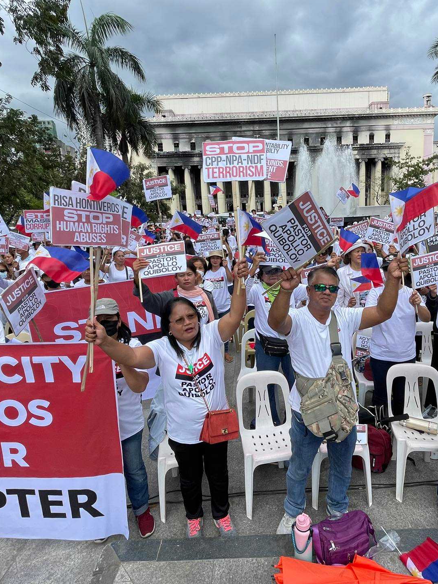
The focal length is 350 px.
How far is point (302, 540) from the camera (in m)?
2.03
